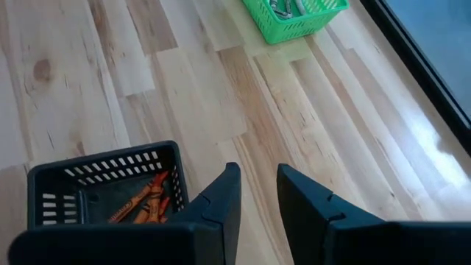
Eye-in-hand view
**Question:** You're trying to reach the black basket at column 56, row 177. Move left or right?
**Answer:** left

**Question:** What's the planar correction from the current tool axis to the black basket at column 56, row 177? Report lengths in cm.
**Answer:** 16.1 left, 4.6 down

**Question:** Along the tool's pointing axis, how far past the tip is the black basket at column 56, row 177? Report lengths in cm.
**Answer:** 7.2

